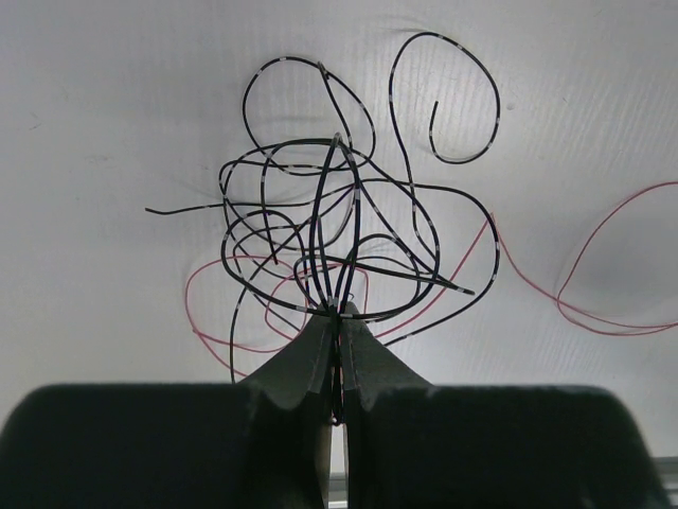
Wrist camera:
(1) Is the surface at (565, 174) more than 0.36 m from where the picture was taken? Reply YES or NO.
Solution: NO
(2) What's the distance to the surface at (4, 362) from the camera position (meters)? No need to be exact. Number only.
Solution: 0.27
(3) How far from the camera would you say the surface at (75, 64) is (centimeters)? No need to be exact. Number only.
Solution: 19
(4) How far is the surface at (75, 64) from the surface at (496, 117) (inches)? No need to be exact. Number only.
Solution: 8
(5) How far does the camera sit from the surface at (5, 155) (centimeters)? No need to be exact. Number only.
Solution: 21
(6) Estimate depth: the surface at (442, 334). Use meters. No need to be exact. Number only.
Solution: 0.29
